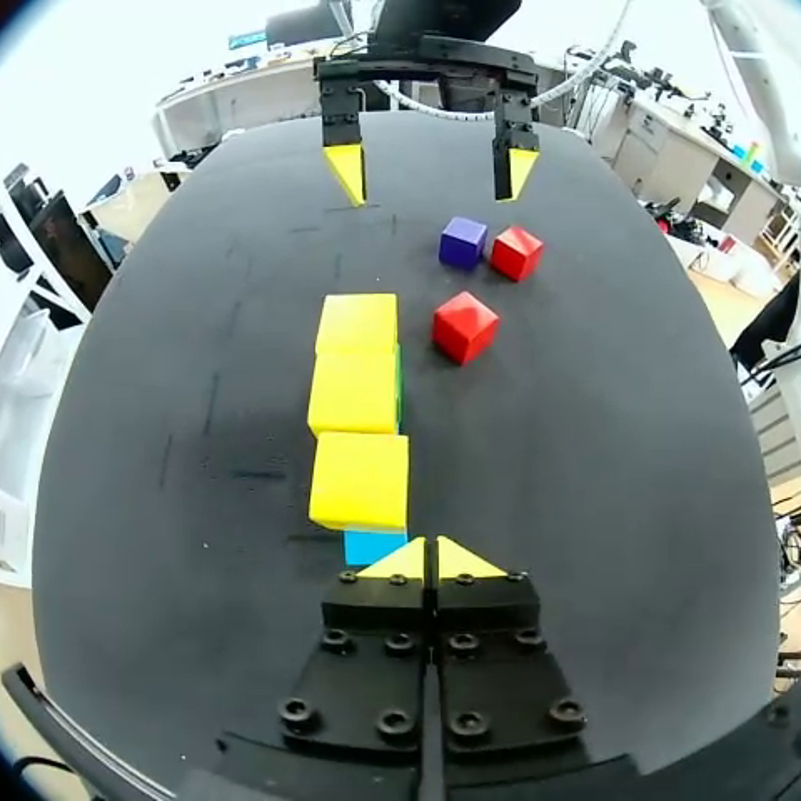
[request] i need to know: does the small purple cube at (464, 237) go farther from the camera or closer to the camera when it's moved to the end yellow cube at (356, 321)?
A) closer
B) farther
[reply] A
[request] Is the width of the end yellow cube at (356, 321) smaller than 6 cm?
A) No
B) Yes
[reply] B
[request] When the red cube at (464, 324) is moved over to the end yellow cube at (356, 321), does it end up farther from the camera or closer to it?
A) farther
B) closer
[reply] B
